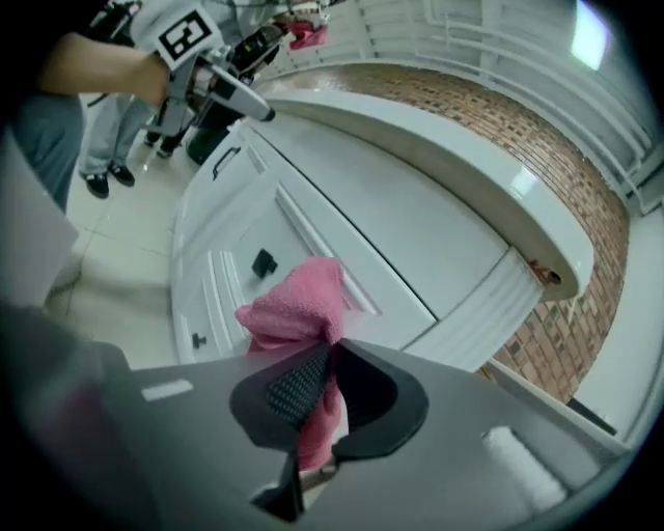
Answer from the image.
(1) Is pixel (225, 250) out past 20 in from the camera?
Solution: nope
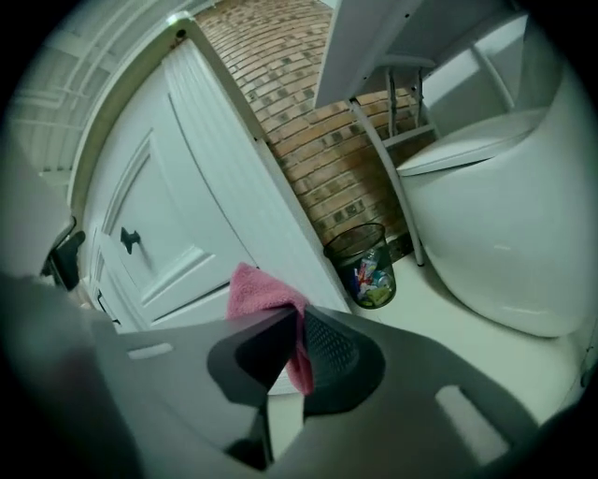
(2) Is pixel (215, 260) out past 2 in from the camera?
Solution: yep
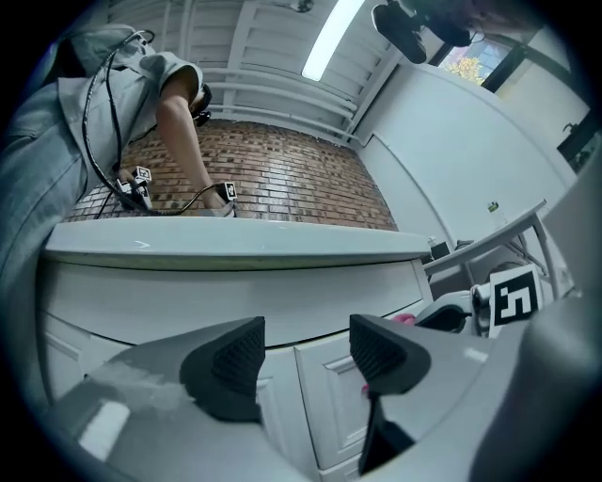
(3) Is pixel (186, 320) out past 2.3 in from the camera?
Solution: yep
